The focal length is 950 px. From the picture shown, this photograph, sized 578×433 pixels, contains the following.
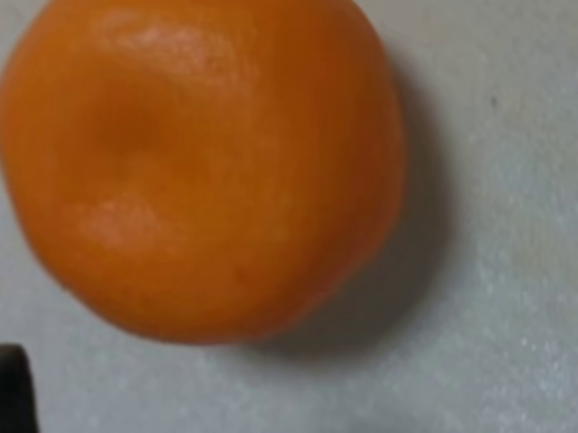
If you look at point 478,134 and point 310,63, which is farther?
point 478,134

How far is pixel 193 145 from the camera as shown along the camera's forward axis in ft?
0.522

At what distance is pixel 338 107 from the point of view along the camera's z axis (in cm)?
16.2

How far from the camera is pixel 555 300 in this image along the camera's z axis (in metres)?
0.206

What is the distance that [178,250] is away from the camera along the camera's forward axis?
0.532 ft

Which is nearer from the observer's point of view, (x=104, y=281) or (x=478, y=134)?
(x=104, y=281)

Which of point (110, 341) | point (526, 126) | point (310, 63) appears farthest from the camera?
point (110, 341)

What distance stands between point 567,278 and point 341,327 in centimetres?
5.1

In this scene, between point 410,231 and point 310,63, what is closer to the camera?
point 310,63

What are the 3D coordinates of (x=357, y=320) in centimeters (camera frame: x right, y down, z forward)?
(1.5, 2.3, 21.6)

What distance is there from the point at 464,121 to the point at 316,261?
0.060 meters

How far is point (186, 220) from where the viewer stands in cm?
16.1

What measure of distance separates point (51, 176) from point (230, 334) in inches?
1.60

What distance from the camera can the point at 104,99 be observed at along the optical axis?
0.533 ft

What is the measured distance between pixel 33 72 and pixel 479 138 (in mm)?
93

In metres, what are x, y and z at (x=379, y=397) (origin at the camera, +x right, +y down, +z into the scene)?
(0.020, 0.041, 0.218)

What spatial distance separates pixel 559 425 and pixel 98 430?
0.107 metres

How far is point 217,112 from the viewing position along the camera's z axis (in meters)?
0.157

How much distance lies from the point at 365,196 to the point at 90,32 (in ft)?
0.178

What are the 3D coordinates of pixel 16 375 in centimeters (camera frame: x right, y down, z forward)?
(-2.8, 1.7, 10.5)

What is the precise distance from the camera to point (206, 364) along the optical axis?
0.225m

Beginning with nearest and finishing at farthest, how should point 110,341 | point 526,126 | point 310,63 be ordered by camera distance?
point 310,63, point 526,126, point 110,341

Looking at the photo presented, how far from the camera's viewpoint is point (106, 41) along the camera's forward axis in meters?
0.162
